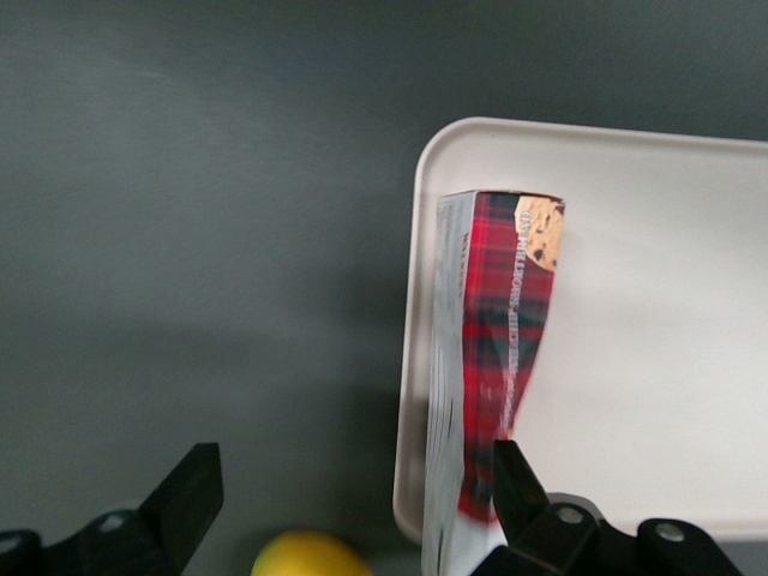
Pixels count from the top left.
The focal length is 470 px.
[request] How far laterally do the gripper fingers have to travel to be aligned with the tray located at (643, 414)? (in centimetres) Roughly is fine. Digits only. Use signs: + is right.
[reply] 17
[request] Along the gripper's pointing direction, would the tray lie beyond a 20 cm advance? Return a boolean.
[reply] false
